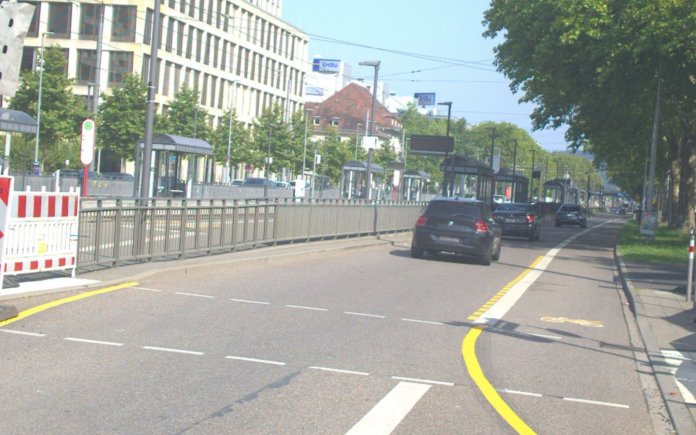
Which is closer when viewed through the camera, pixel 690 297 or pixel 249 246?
pixel 690 297

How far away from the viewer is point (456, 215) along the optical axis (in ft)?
99.8

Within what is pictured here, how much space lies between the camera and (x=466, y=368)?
1119cm

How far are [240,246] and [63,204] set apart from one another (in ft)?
20.9

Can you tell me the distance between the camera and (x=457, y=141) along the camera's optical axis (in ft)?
179

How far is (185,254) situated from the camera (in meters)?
19.6

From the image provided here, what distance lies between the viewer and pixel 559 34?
42.2 meters

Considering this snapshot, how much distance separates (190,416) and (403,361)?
330 cm

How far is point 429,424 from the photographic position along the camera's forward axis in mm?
8524

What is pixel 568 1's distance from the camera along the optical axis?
4225 centimetres

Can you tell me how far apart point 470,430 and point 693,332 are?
8.34 metres

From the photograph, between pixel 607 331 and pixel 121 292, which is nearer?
pixel 121 292

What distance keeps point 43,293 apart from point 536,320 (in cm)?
565

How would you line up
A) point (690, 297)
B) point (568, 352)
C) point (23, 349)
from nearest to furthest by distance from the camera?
point (23, 349) < point (568, 352) < point (690, 297)

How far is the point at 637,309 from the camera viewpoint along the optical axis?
63.1 ft

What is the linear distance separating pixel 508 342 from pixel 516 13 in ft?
117

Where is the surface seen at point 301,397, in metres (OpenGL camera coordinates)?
(-0.30, -1.14, -9.05)

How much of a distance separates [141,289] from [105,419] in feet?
24.3

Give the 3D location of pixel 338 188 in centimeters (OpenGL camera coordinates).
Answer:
(-22, 65, -3175)

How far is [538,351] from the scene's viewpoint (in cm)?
1286

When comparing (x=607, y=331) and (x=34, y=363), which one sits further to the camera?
(x=607, y=331)

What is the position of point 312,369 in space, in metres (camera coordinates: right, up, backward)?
(-0.26, -1.10, -10.33)

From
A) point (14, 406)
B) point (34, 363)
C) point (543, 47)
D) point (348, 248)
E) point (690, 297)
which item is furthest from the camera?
point (543, 47)
